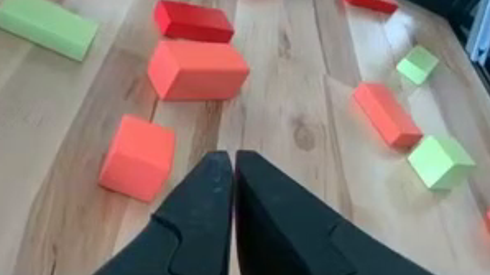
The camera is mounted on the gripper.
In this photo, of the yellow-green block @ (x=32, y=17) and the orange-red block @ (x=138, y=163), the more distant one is the yellow-green block.
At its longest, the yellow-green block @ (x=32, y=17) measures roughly 2.3 inches.
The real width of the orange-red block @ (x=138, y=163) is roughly 1.3 inches.
